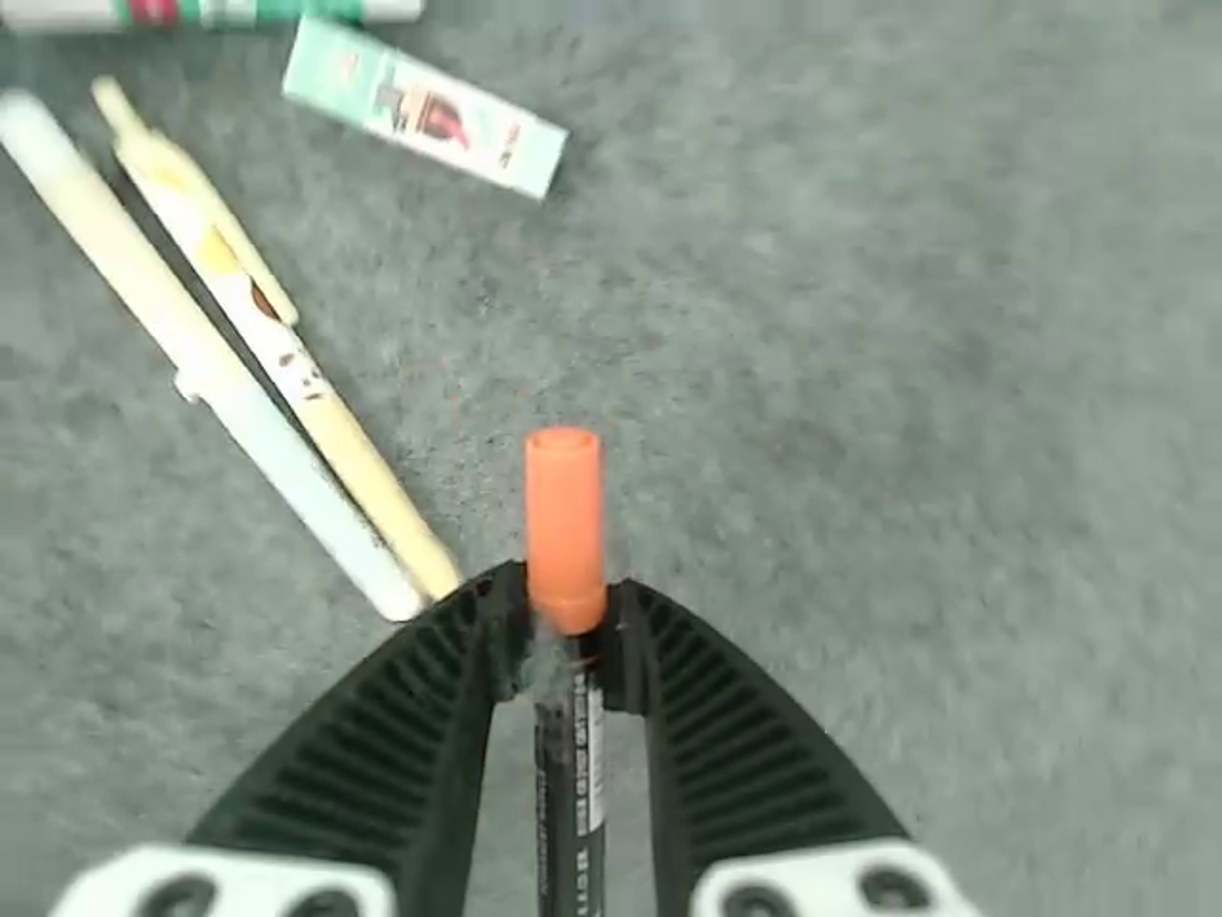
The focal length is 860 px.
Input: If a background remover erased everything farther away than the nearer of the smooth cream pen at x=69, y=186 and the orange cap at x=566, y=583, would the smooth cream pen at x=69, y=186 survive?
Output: No.
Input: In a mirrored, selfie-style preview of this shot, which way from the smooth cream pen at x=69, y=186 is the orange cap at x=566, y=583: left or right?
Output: Left.
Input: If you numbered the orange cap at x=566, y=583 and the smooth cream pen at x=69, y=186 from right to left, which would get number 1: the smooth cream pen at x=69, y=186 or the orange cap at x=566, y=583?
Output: The orange cap.
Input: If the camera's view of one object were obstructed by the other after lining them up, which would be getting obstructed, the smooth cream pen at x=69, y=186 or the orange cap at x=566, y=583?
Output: The smooth cream pen.
